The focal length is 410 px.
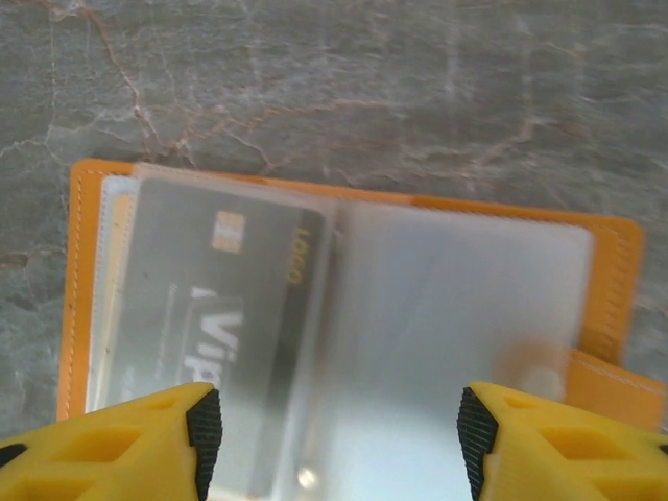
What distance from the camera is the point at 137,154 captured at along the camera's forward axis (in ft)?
0.410

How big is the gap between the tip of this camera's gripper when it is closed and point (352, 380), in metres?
0.022

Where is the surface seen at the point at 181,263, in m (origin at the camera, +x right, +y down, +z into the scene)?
(-0.045, 0.005, 0.117)

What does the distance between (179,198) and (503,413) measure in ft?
0.316

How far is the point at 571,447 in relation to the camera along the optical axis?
0.071 m

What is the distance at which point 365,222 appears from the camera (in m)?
0.114

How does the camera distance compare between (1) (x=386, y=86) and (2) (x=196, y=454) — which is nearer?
(2) (x=196, y=454)

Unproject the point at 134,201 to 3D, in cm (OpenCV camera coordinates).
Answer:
(-5.8, -1.3, 11.6)

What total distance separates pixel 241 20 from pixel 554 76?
0.303ft

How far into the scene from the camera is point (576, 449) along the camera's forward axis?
2.81 inches

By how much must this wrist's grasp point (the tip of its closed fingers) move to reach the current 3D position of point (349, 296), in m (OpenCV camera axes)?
(0.003, -0.021, 0.020)

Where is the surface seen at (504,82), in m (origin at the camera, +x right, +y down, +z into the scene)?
(0.048, -0.047, 0.116)

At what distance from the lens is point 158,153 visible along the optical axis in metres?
0.125

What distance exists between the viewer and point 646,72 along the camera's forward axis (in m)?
0.114

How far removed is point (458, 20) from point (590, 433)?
0.354 feet

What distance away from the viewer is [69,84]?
0.125 metres

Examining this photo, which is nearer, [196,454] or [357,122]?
[196,454]

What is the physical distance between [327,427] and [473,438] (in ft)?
0.149

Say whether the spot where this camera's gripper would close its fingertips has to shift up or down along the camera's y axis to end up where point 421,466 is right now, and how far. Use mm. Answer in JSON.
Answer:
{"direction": "down", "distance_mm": 26}

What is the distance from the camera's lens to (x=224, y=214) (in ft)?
0.377

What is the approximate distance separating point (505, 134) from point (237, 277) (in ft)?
0.286

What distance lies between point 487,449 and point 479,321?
39 millimetres

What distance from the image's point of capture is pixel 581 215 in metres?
0.115

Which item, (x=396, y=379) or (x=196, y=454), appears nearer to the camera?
(x=196, y=454)

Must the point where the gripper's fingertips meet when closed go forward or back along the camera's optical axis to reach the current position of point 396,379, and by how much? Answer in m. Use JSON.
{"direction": "forward", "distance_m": 0.020}
